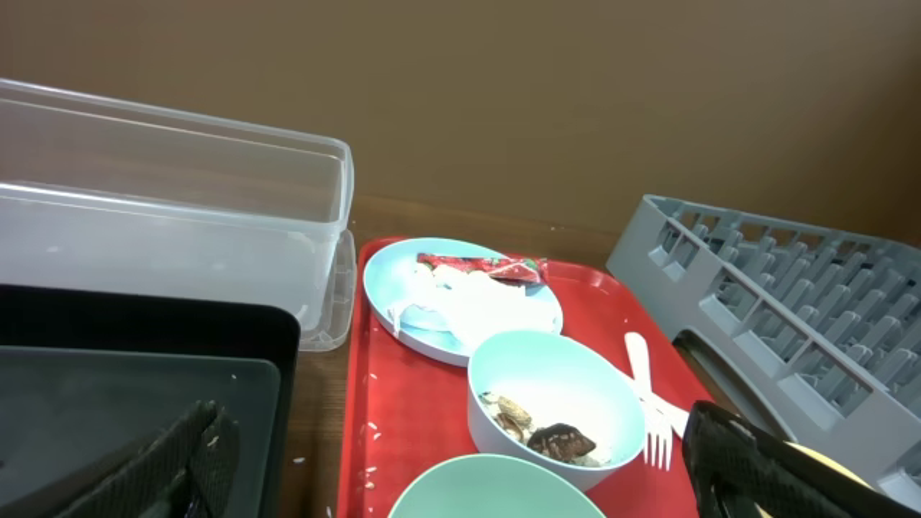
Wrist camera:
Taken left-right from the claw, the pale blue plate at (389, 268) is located 6.9 cm left.
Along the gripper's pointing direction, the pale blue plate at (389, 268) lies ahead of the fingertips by 32.5 cm.
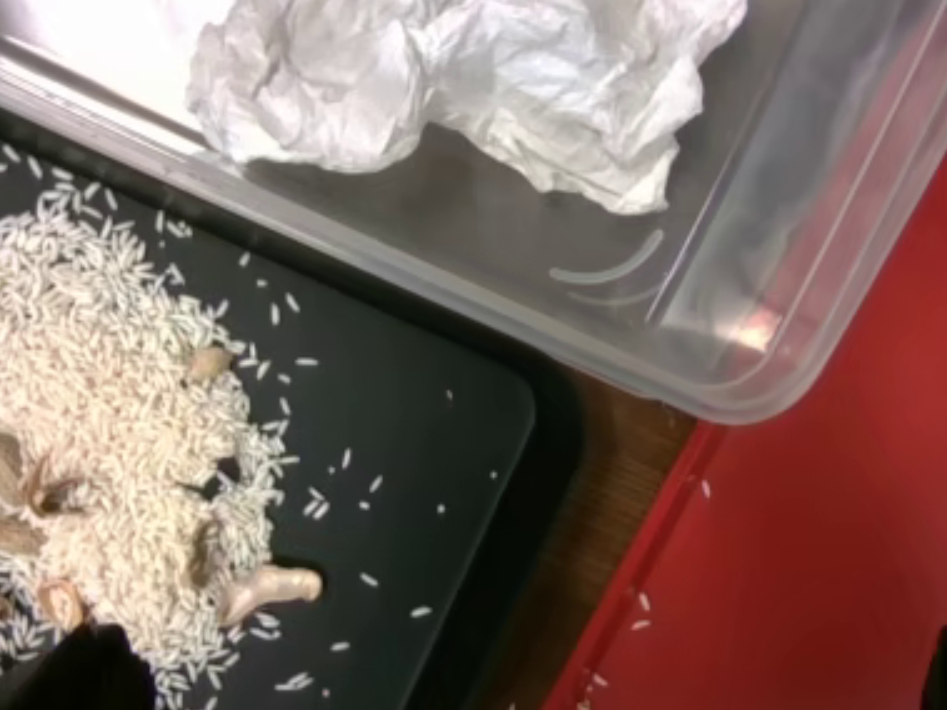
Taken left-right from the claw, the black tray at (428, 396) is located 3.5 cm left.
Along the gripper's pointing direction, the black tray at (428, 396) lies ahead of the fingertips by 16.2 cm.
